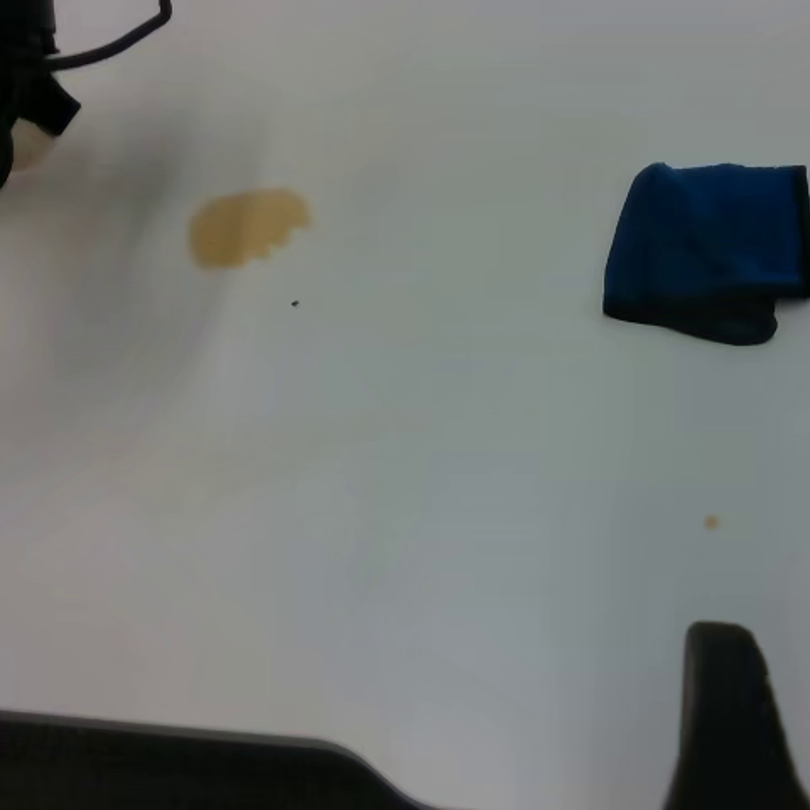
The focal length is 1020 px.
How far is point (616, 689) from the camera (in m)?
0.469
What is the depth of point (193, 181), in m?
0.644
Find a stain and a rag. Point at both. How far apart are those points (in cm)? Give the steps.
Stain: pixel (247, 226), depth ≈ 62.3 cm
Rag: pixel (709, 250), depth ≈ 60.0 cm
Offset in the image plane ≈ 27.6 cm
Depth offset = 62.3 - 60.0 = 2.3 cm
Total distance = √(offset in the image plane² + depth offset²) = √(27.6² + 2.3²) = 27.7 cm
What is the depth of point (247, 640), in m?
0.482
